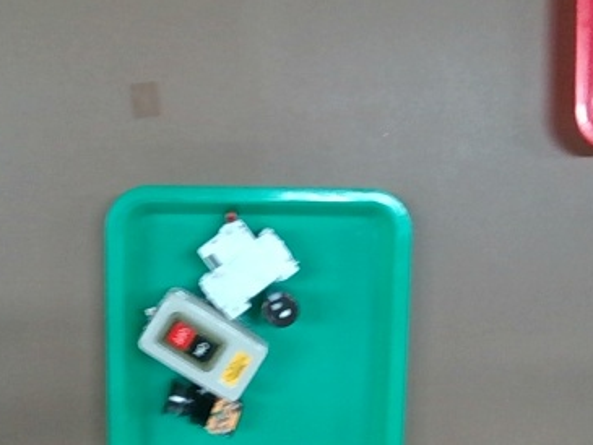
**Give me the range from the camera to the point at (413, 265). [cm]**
About 58.7 cm

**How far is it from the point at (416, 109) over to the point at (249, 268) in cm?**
About 20.7 cm

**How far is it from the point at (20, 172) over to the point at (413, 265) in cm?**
About 36.0 cm

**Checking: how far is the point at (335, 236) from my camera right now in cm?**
About 57.2 cm

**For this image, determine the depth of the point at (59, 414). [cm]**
About 54.3 cm

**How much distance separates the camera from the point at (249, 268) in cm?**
About 53.2 cm

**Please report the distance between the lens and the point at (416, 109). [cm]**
About 58.3 cm

